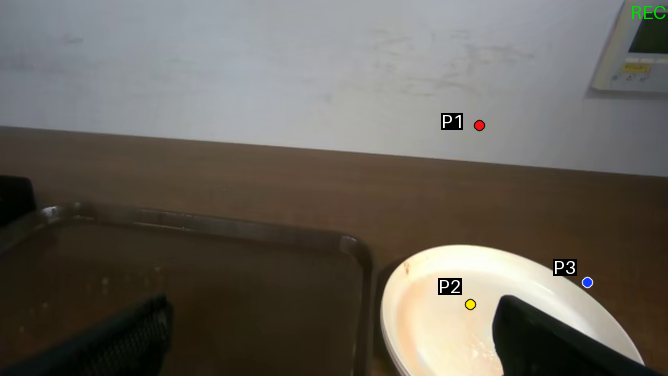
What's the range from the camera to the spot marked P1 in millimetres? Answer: About 583 millimetres.
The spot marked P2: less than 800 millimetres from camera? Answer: Yes.
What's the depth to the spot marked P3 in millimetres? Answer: About 354 millimetres.
